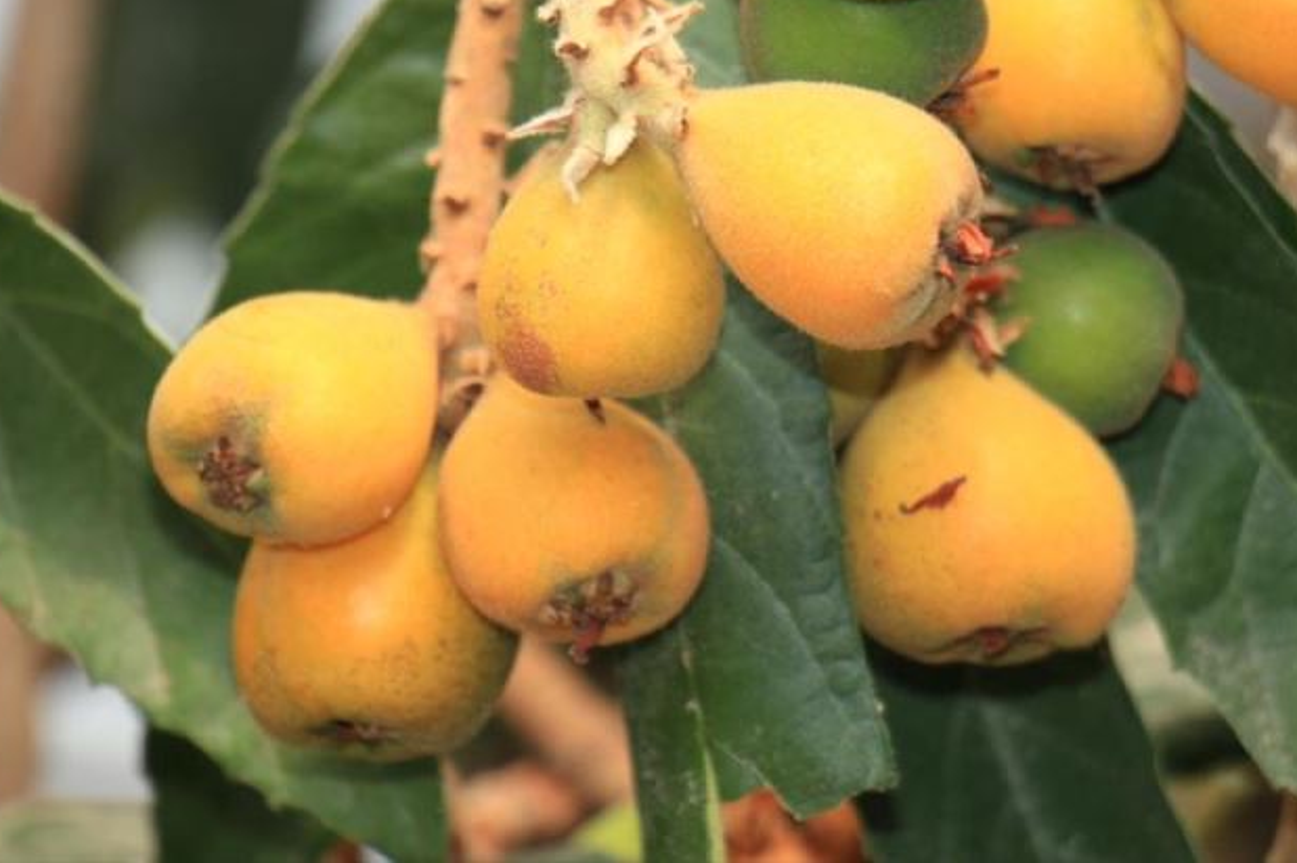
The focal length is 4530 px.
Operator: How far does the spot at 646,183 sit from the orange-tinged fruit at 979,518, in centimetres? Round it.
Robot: roughly 7 centimetres
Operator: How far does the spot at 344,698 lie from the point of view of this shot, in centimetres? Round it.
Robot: roughly 56 centimetres
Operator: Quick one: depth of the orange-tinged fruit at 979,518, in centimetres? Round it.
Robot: roughly 57 centimetres
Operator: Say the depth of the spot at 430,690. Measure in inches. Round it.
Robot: roughly 22 inches
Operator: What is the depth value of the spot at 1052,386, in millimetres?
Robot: roughly 597 millimetres
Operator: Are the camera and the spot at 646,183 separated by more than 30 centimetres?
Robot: yes
